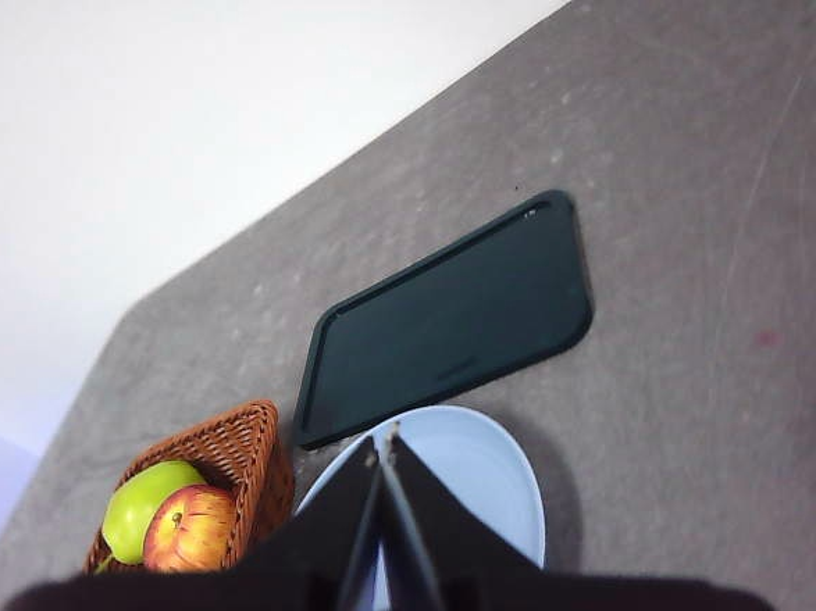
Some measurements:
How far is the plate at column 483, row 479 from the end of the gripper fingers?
around 26.1 cm
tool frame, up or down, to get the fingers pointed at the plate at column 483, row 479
down
